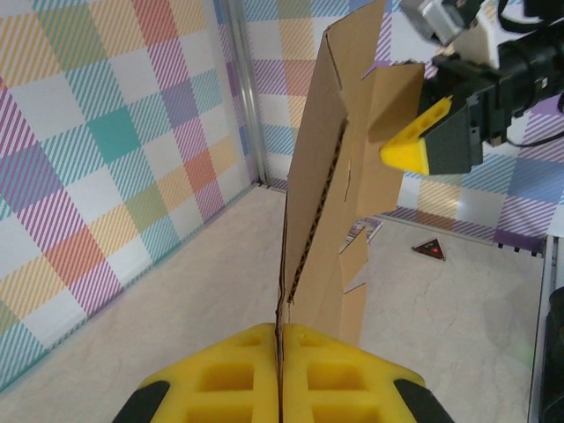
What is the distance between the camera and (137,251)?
2.552ft

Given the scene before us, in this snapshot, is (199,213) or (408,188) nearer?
(408,188)

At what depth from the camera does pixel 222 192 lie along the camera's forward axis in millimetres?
971

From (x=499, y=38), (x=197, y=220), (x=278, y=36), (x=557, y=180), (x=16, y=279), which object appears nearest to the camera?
(x=499, y=38)

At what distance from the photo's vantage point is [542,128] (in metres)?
0.616

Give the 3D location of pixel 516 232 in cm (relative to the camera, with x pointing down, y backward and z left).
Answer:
(4.3, -74.5, -52.2)

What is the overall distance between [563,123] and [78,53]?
84.4 centimetres

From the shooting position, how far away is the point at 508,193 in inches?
28.04

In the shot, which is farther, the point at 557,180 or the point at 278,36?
the point at 278,36

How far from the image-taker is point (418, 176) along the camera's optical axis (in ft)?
2.651

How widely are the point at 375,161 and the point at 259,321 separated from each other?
0.425 m

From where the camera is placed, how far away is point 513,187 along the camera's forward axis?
701mm

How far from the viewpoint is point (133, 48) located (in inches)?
26.08

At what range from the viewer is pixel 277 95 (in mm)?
907

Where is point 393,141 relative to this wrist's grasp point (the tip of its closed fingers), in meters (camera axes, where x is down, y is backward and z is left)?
(-0.091, -0.179, -0.091)

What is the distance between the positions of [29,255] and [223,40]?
2.069ft

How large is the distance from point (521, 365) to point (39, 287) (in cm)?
80.2

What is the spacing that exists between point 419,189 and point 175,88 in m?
0.608

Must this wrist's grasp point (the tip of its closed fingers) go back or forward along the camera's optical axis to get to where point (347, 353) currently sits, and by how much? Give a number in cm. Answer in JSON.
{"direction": "back", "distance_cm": 2.0}

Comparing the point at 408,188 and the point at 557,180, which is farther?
the point at 408,188

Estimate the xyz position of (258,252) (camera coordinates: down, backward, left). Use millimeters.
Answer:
(90, -788, 42)

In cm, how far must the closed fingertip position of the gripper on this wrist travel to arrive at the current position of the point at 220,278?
66.3

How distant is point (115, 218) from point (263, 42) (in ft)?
1.775

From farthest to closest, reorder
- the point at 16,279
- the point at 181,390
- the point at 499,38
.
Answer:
the point at 16,279 > the point at 499,38 > the point at 181,390

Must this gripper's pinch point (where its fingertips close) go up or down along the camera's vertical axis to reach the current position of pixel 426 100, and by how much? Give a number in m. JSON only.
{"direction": "up", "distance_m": 0.140}

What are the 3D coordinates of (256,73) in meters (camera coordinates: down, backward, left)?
(-0.365, -0.906, 0.055)

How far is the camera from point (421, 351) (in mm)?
545
